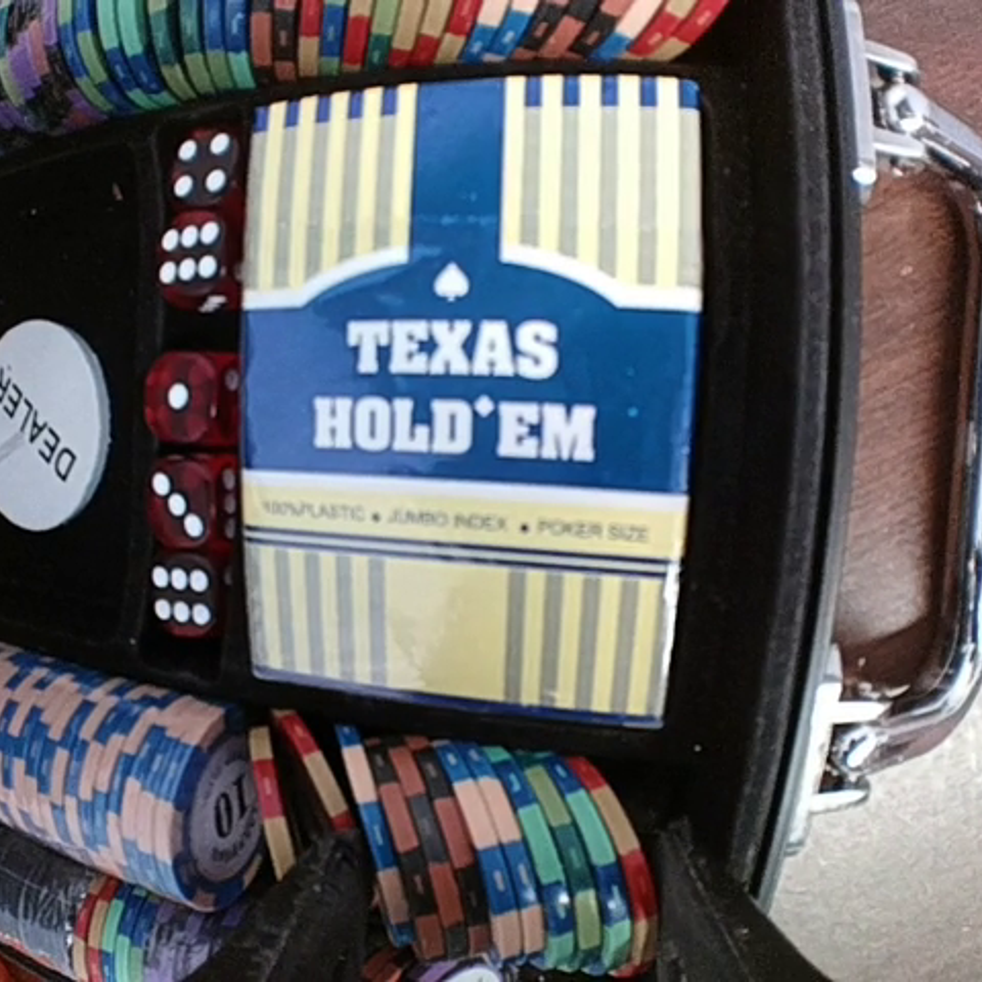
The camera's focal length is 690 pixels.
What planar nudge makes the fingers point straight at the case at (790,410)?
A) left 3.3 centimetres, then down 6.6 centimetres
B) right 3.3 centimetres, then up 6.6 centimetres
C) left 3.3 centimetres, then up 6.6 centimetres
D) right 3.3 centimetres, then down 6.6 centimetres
B)
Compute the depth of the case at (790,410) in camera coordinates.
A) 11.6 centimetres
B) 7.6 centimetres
B)
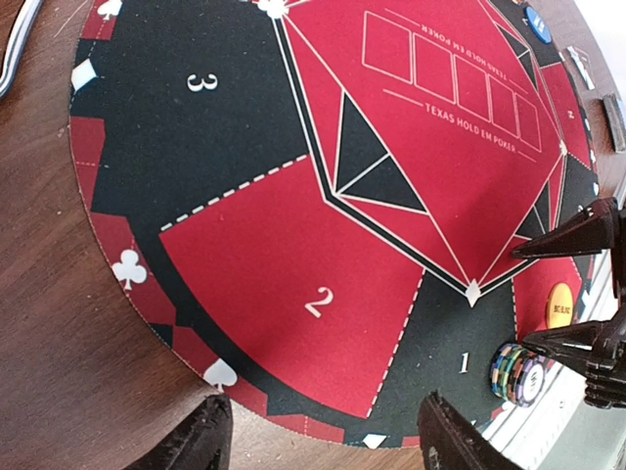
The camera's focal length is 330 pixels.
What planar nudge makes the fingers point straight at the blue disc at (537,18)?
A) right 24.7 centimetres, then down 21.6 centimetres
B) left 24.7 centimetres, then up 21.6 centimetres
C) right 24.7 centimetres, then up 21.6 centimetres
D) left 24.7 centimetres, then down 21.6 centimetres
C)
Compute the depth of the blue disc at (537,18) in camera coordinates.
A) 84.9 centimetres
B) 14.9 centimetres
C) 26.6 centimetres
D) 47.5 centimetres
C)
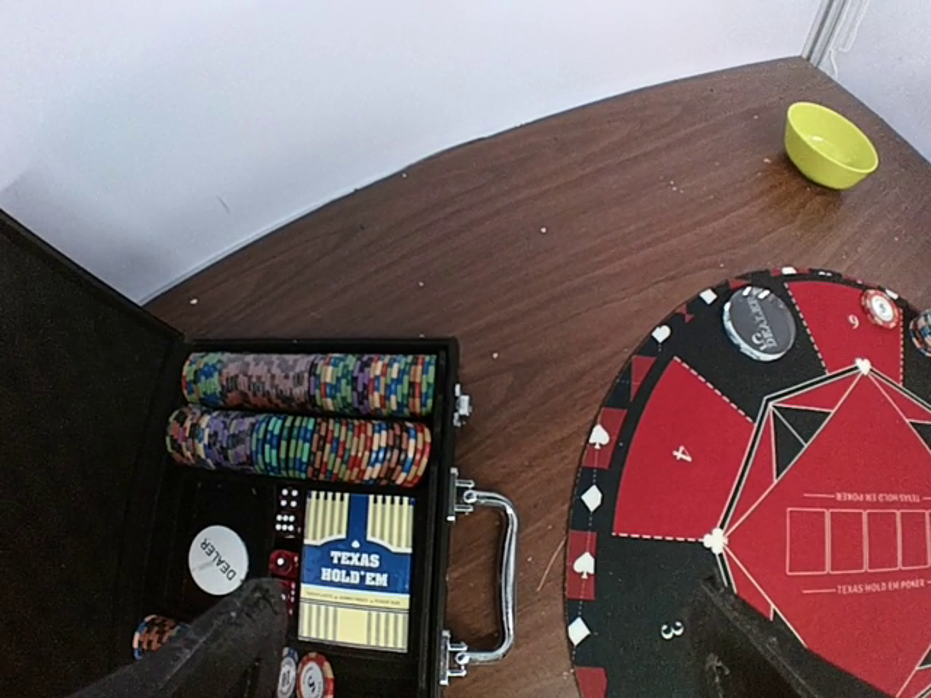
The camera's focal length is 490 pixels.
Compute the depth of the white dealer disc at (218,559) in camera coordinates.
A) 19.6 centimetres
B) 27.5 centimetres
B)
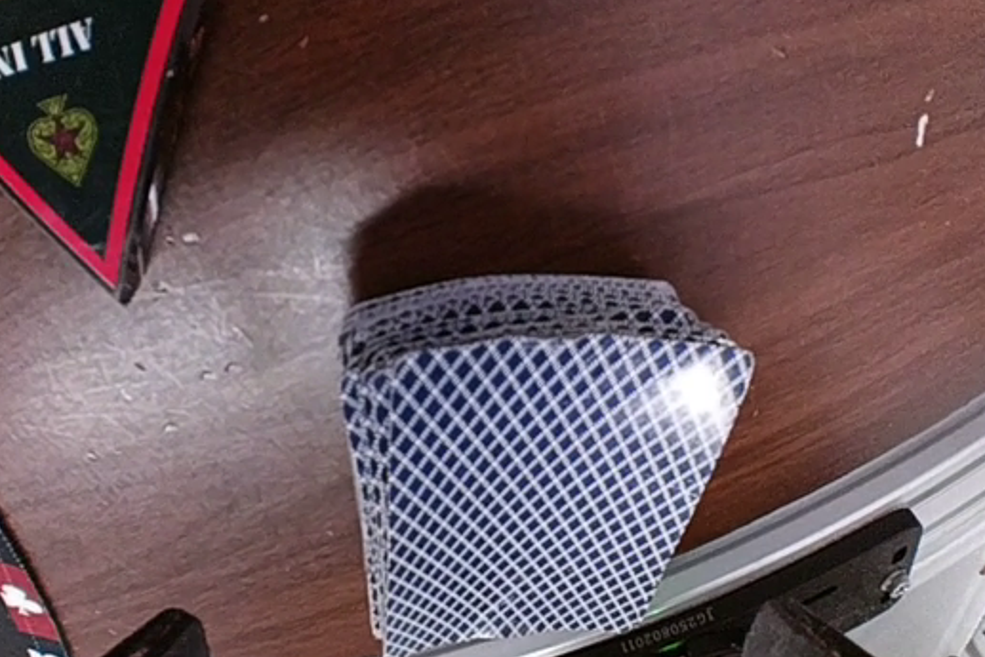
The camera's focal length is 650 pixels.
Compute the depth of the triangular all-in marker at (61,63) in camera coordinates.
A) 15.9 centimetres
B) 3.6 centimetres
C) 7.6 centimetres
C)
